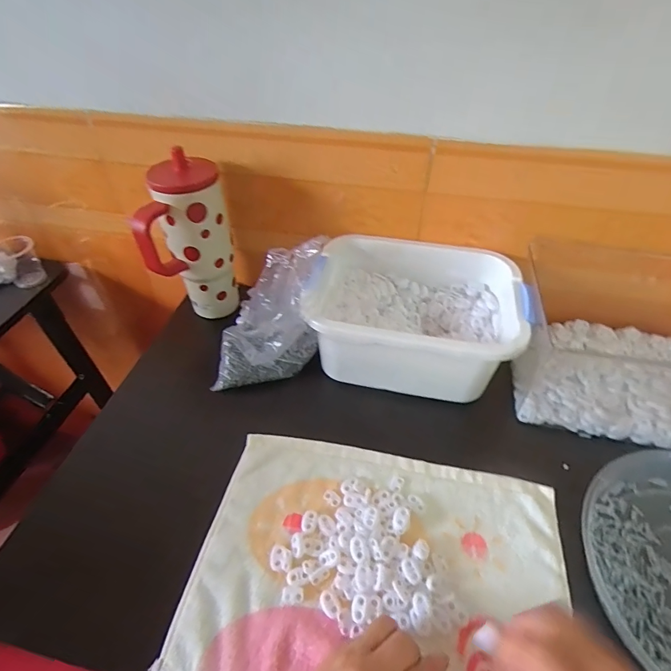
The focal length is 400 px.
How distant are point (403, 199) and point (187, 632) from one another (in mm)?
511

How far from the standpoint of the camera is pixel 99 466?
0.519m

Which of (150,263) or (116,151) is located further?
(116,151)

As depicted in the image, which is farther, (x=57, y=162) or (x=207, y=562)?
(x=57, y=162)

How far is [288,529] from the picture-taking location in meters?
0.402

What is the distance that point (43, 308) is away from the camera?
0.716m

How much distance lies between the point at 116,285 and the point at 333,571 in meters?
0.657

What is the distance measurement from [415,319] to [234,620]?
39.1 cm

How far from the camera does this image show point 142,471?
1.902 feet

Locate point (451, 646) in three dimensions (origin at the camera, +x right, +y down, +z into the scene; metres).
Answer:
(0.097, 0.259, 0.336)

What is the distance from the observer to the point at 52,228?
2.426 feet

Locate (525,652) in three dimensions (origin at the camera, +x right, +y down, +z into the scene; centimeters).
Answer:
(11.5, 19.3, 24.5)

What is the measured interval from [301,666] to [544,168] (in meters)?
0.553

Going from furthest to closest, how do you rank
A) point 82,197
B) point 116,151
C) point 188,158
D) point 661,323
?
1. point 82,197
2. point 116,151
3. point 661,323
4. point 188,158

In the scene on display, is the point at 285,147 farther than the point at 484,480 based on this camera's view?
Yes

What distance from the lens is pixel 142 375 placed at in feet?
1.817

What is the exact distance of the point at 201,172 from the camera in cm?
51.8

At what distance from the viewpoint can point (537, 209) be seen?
50.1cm

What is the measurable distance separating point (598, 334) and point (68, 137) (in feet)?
2.513

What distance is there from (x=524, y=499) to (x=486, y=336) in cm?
18.5

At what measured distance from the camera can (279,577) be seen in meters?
0.374

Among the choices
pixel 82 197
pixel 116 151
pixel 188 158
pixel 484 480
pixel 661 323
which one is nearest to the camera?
pixel 484 480

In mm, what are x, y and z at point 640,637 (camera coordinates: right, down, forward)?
(258, 256, 342)
